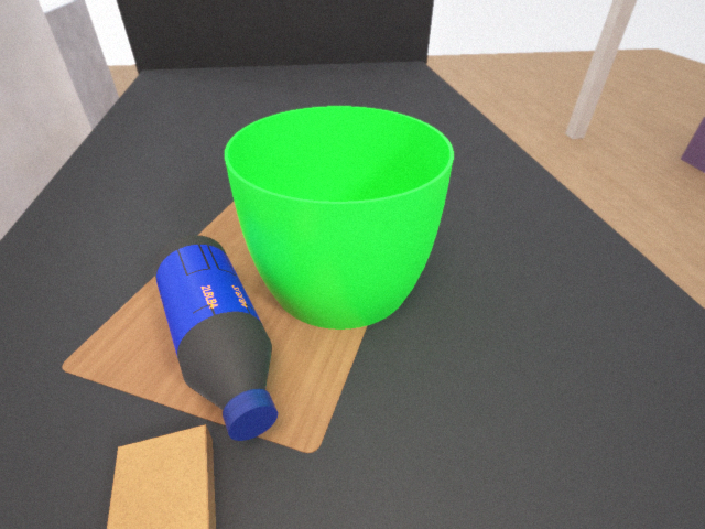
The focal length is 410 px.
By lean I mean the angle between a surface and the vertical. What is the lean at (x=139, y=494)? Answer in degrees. 90
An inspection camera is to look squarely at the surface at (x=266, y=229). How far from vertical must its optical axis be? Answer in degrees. 89
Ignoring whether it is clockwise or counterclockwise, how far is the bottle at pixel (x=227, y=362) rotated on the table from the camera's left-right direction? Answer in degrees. 61
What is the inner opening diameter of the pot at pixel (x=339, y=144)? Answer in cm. 16.1
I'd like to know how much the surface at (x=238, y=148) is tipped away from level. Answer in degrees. 90
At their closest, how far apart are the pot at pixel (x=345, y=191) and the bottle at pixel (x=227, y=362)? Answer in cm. 1.6
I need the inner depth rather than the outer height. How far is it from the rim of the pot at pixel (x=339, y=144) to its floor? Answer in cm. 12.4
